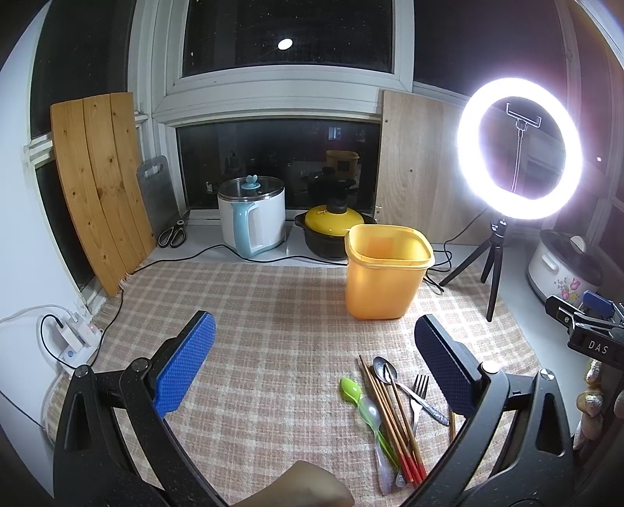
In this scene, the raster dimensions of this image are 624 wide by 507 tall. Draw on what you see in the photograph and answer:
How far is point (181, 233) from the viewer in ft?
2.115

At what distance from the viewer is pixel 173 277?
488 mm

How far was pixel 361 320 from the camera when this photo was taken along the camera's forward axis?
16.47 inches

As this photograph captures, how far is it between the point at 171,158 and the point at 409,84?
2.357 feet

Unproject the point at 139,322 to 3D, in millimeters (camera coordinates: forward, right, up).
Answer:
(365, -340, -148)

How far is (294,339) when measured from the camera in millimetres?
378

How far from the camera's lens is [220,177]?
0.695 metres

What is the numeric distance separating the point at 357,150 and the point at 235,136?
1.169 feet

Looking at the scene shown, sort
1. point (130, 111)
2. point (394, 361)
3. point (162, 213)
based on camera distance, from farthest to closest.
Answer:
point (162, 213) > point (130, 111) > point (394, 361)

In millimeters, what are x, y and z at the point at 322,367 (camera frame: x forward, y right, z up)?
(336, 14, -184)

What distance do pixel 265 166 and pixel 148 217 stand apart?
0.374m

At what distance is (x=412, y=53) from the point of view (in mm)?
438

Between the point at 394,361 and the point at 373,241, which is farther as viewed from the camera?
the point at 373,241

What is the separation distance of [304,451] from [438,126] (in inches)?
28.66

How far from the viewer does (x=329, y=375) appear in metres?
0.323

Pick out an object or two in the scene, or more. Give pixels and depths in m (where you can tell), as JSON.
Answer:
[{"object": "yellow-lidded pot", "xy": [332, 230], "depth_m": 0.527}, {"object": "metal spoon", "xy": [384, 369], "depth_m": 0.325}, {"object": "white kettle", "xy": [254, 218], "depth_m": 0.522}, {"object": "clear spoon", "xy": [374, 425]}, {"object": "fork", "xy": [419, 390], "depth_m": 0.290}, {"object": "green spoon", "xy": [353, 390], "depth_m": 0.297}]

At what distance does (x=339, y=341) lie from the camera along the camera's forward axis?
0.378 metres

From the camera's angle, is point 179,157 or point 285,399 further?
point 179,157
